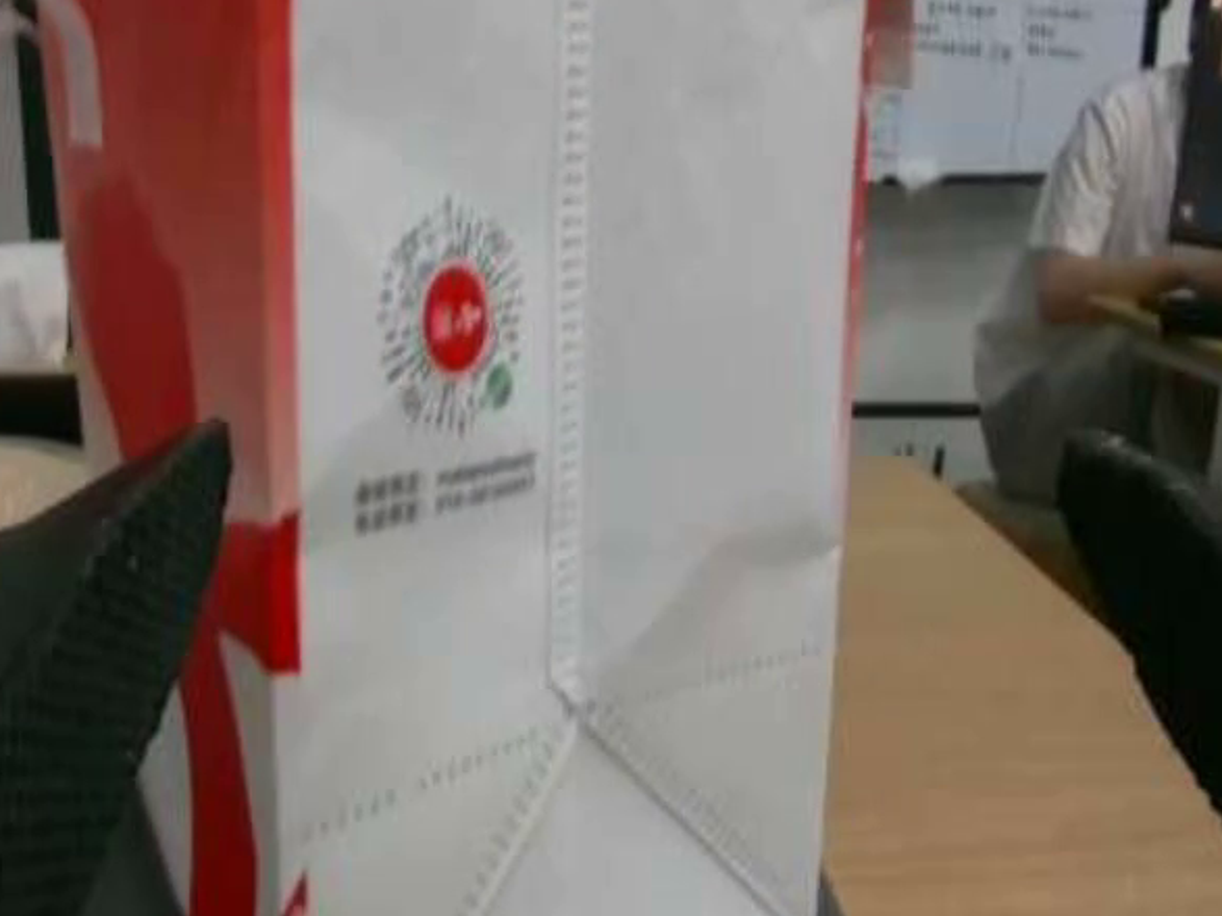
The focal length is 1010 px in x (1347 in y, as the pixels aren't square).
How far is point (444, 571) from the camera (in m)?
0.257
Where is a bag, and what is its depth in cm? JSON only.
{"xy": [465, 194], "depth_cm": 24.7}
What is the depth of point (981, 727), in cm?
49.0
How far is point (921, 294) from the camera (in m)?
3.064
